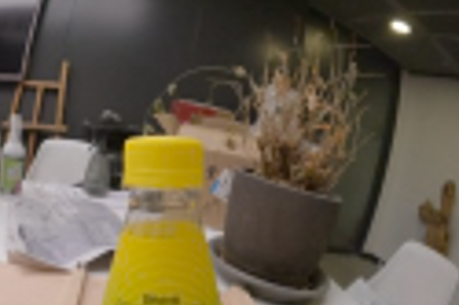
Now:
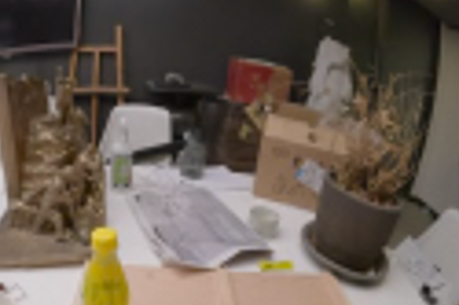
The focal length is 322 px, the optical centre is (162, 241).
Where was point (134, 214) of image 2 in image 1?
[7, 216]
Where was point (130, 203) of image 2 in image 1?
[9, 208]
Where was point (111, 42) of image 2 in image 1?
[56, 78]
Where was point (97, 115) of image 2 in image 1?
[32, 150]
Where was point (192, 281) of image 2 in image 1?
[37, 280]
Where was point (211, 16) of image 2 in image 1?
[158, 59]
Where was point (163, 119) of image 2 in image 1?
[87, 151]
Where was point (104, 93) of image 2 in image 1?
[42, 130]
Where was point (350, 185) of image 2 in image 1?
[268, 175]
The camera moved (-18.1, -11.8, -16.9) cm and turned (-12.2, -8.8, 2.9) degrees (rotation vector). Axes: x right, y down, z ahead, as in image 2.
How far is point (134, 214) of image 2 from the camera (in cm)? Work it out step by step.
In image 1: (7, 216)
Lens distortion: too large to triangulate
Estimated depth ≈ 88.3 cm
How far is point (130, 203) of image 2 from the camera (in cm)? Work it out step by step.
In image 1: (9, 208)
Lens distortion: too large to triangulate
Estimated depth ≈ 92.2 cm
